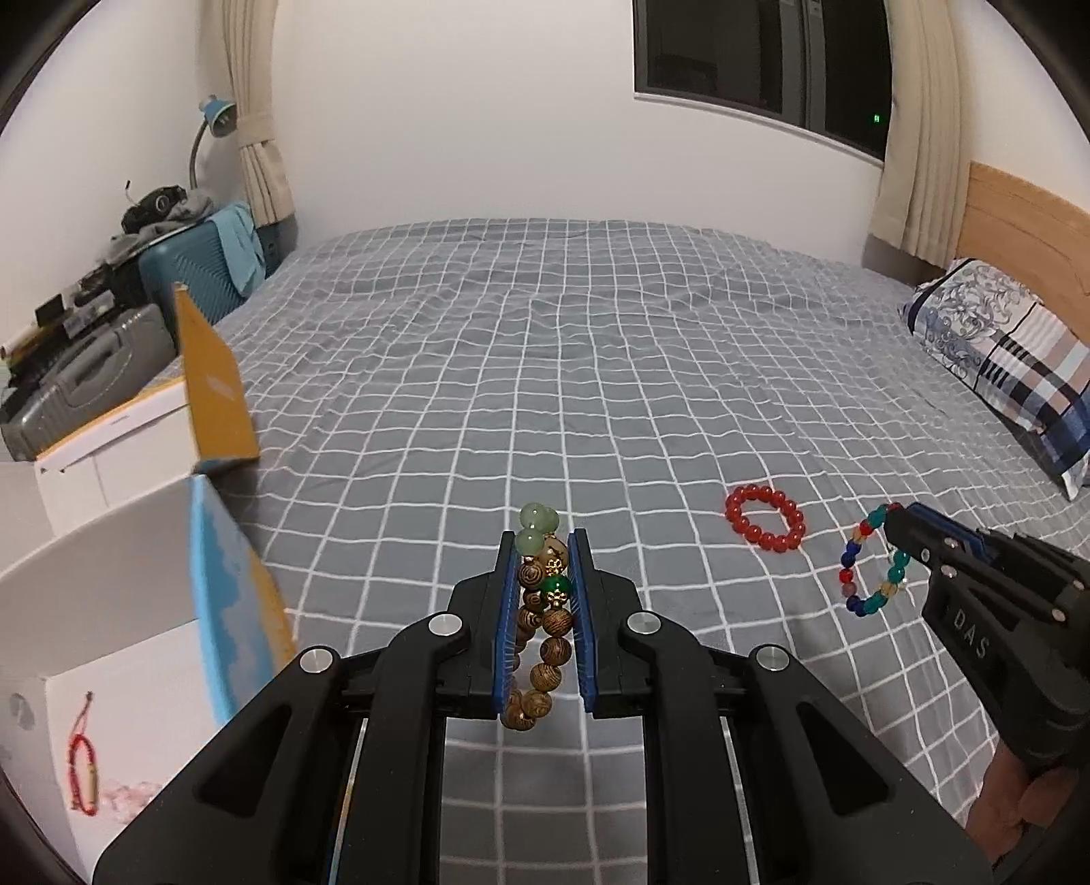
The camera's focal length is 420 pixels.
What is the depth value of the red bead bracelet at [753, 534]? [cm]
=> 31 cm
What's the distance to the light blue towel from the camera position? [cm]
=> 78 cm
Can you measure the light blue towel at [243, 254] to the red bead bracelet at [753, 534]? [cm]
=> 119 cm
